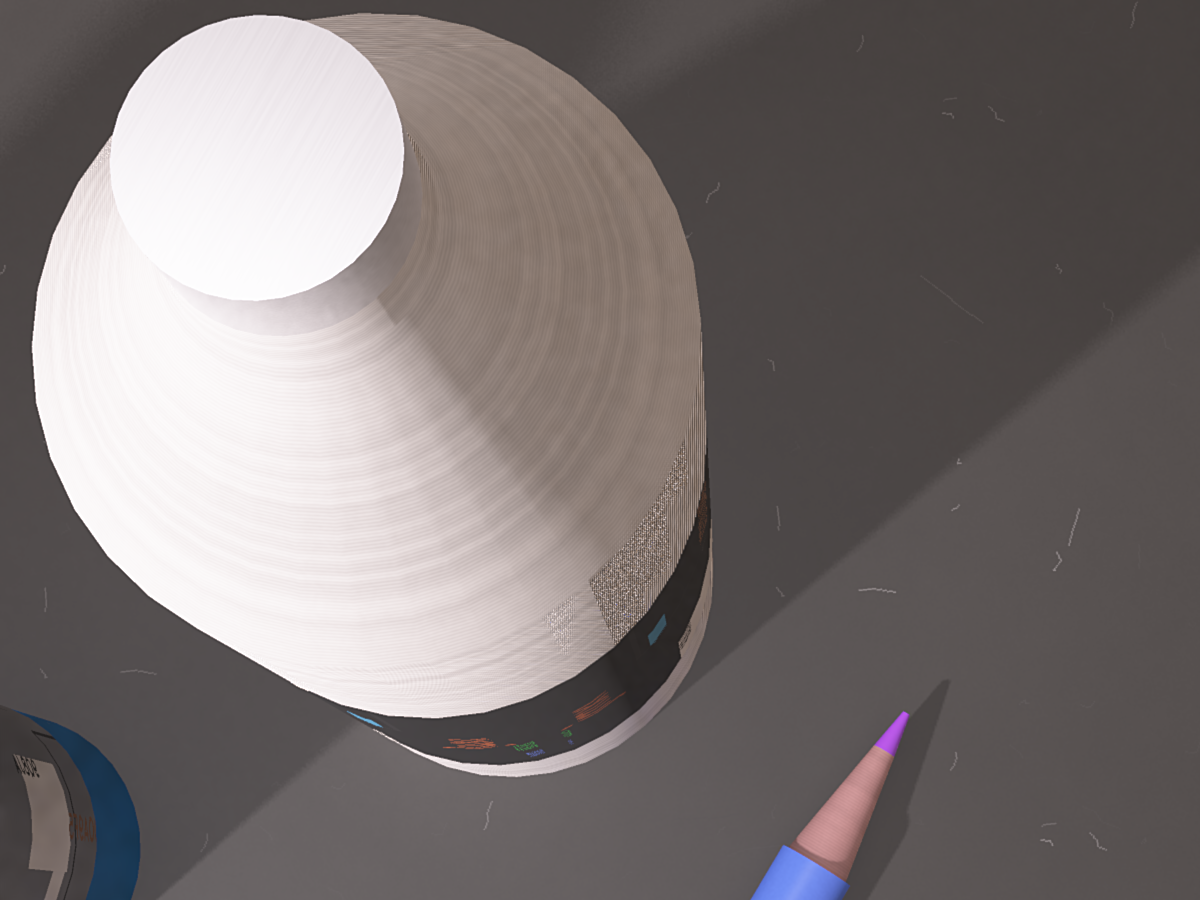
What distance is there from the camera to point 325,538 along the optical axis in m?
0.31

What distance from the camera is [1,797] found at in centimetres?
45.6

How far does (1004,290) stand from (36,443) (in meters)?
0.22

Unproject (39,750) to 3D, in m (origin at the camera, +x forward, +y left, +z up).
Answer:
(0.500, 0.108, -0.058)

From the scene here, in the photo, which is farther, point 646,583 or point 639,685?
point 639,685

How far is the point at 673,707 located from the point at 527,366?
10.46 inches

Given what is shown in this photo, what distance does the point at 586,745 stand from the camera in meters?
0.52

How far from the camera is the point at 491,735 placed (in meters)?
0.45

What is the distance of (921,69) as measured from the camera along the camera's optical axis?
22.99 inches

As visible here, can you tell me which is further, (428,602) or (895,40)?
(895,40)

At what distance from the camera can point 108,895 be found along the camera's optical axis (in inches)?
21.17

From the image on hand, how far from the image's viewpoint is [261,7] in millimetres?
595

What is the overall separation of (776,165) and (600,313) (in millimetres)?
273

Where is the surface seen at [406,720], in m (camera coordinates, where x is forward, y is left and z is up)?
(0.415, 0.031, -0.043)

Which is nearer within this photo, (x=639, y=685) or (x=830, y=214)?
(x=639, y=685)

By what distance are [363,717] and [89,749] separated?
0.14 m

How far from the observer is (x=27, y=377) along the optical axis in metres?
0.58
